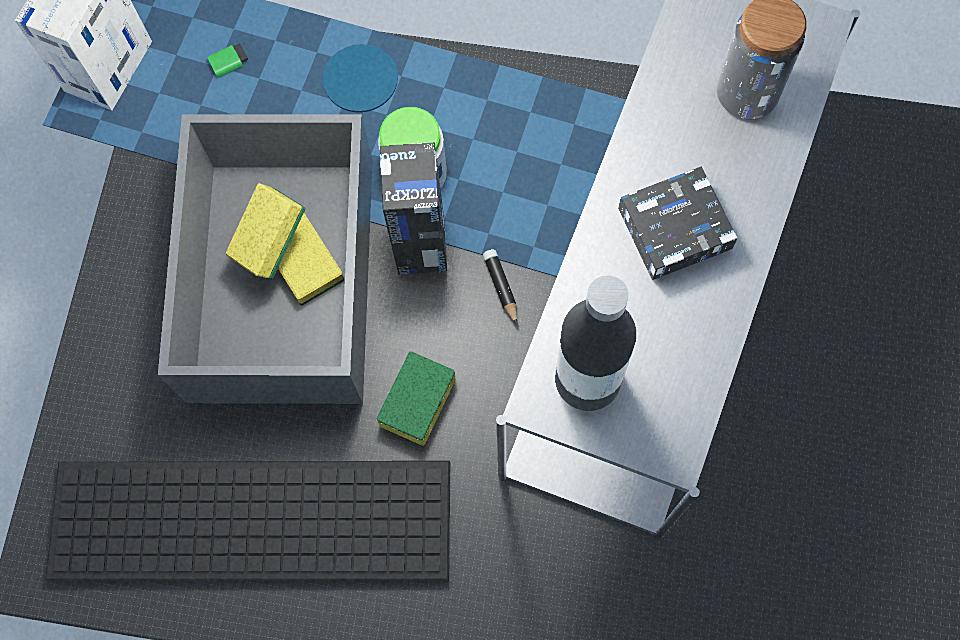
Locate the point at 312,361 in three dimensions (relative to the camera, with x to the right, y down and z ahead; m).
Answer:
(-0.190, 0.047, 1.405)

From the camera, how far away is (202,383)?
131.3 cm

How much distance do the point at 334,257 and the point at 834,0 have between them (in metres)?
1.230

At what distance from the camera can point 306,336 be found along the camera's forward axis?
1414 mm

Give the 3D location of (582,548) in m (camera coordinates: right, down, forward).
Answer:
(0.111, 0.248, 1.339)

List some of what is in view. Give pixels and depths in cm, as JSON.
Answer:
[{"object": "keyboard", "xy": [250, 521], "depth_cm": 133.9}, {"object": "sponge", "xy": [416, 398], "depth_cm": 136.0}]

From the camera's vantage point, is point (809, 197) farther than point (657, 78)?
Yes

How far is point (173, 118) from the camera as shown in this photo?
1.507 meters

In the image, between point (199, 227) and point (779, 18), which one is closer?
point (779, 18)

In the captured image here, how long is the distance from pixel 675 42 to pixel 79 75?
697 mm

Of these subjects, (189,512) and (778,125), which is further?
(189,512)

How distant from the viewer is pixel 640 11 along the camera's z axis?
222.5cm

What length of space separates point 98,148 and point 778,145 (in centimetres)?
137.4

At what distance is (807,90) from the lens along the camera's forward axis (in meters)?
1.201

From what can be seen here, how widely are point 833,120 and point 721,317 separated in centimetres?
47.8

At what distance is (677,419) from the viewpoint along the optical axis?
1.103 m

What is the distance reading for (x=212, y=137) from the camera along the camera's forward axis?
1.406 metres

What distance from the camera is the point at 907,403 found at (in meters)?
1.381
